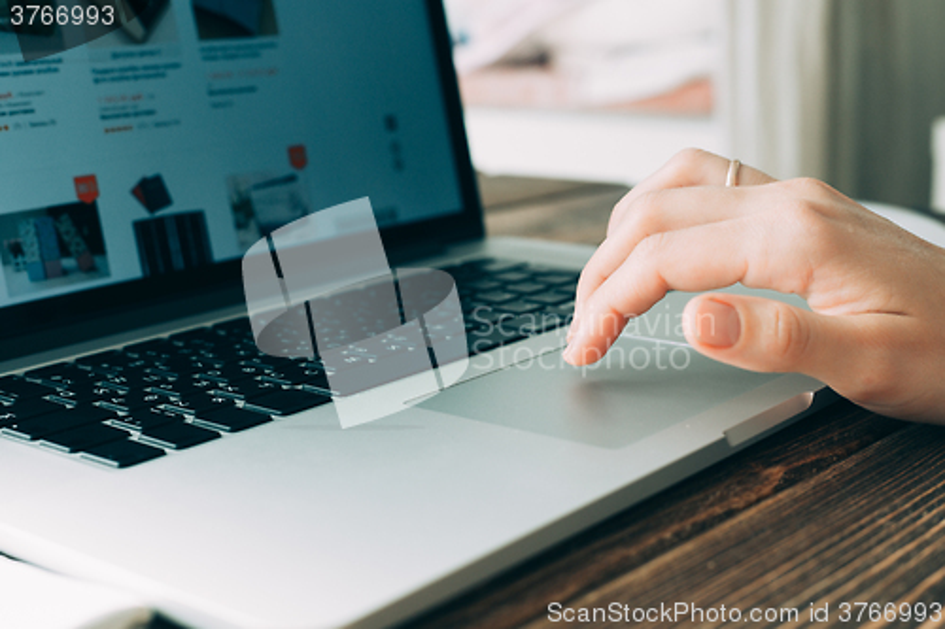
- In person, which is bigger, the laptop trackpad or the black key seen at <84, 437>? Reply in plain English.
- For the laptop trackpad versus the black key seen at <84, 437>, the larger object is the laptop trackpad.
